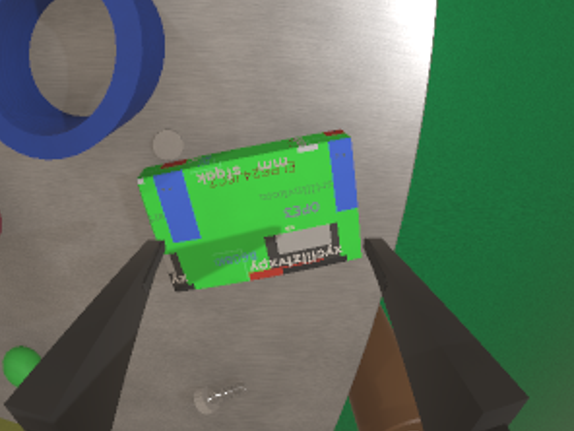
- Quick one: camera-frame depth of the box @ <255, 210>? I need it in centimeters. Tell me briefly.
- It's 20 cm away.
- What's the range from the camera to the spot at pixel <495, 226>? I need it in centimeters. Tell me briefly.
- Around 119 cm.
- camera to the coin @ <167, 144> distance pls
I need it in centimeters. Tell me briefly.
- I'd say 19 cm.
